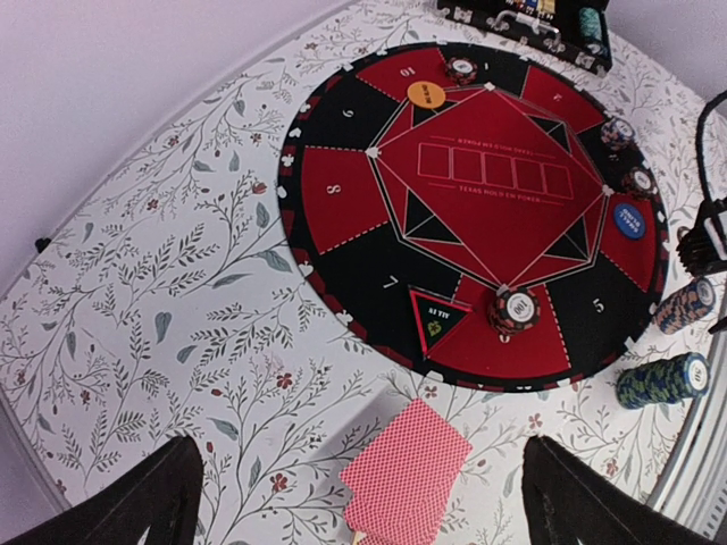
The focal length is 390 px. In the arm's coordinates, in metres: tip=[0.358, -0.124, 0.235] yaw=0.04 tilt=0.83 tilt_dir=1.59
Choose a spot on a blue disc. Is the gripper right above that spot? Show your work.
Blue disc: pixel (629, 220)
Going straight down, the gripper lands at: (357, 432)
Error right in the image ≈ 0.323 m
Error up in the image ≈ 0.208 m
Image right, in the arm's axes = (cos(yaw), sin(yaw)) = (cos(0.04), sin(0.04)) = (0.999, 0.040)
Image up, in the arm's axes = (-sin(yaw), cos(yaw)) = (-0.040, 0.999)
Move = error right · image right + error up · image up = 0.323 · (0.999, 0.040) + 0.208 · (-0.040, 0.999) = (0.314, 0.221) m
Target = tip + move = (0.358, -0.124) + (0.314, 0.221) = (0.672, 0.097) m
Distance to move = √(0.314² + 0.221²) = 0.384 m
Lined up (within 0.02 m)? 0.384 ≥ 0.02, so no
